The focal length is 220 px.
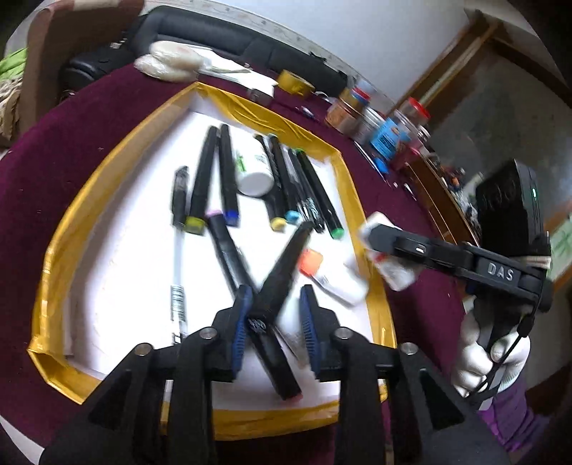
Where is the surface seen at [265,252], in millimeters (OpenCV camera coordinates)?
(-7, 13, 177)

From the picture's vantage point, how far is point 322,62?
1.229 m

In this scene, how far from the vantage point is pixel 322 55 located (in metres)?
1.245

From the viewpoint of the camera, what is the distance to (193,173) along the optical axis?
0.183 m

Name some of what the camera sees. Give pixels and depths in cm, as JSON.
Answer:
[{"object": "tray", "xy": [200, 107], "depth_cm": 23.8}]

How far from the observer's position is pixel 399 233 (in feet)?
0.429

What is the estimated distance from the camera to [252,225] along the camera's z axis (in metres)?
0.186

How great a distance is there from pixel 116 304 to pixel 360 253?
20.8 cm

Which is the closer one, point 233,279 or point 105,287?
point 105,287

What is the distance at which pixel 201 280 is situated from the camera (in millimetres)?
136

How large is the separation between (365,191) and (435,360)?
315 mm

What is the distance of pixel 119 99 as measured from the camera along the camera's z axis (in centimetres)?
18.4

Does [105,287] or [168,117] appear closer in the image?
[105,287]

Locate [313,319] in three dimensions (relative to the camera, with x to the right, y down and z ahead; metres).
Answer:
(0.017, 0.038, 0.093)

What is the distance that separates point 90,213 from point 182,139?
139 mm

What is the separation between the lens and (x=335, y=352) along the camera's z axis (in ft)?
0.241

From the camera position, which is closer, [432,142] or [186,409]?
[186,409]

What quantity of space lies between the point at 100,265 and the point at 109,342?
0.153 feet
